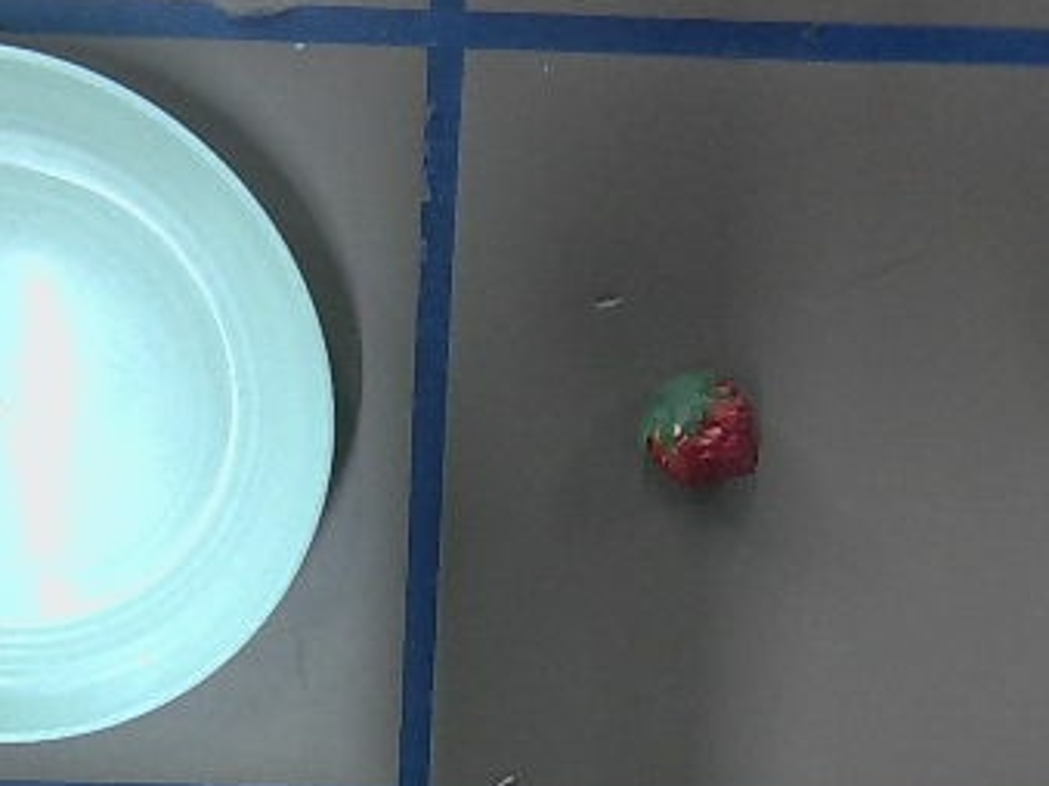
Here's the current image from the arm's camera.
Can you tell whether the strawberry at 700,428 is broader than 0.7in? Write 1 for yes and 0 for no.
1
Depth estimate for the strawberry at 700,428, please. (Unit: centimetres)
41.0cm
